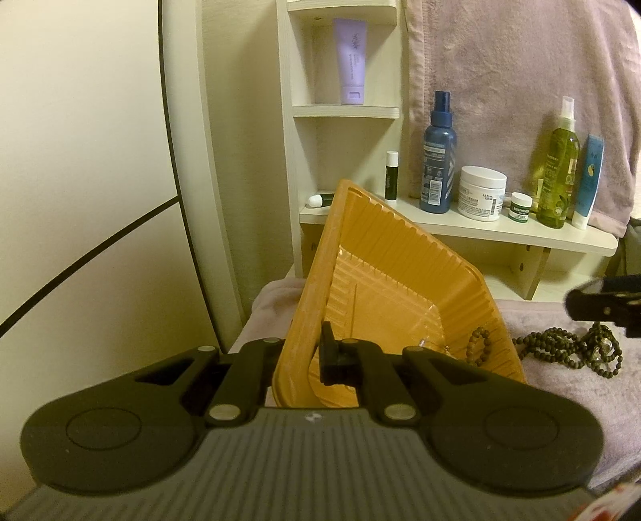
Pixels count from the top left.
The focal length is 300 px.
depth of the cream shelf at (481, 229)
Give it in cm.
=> 33.0
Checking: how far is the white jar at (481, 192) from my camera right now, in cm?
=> 33.0
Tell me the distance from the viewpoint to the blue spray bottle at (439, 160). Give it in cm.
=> 33.8
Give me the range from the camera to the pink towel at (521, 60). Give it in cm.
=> 27.0
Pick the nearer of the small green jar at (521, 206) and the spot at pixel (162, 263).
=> small green jar at (521, 206)
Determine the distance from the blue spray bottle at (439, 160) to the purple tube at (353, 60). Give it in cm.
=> 16.6
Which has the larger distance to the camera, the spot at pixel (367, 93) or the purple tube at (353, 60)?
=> spot at pixel (367, 93)
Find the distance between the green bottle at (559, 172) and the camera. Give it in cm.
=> 30.6
